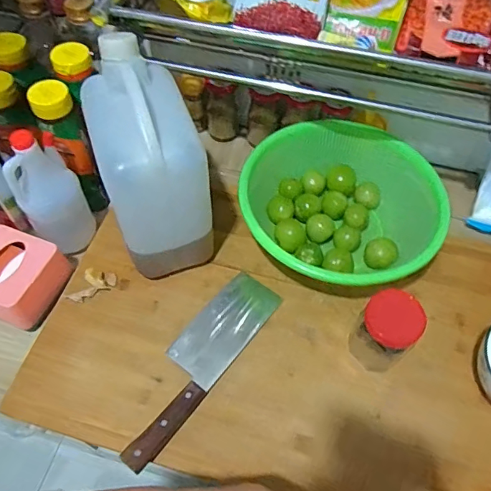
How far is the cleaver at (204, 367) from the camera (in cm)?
59.2
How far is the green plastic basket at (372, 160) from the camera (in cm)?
69.1
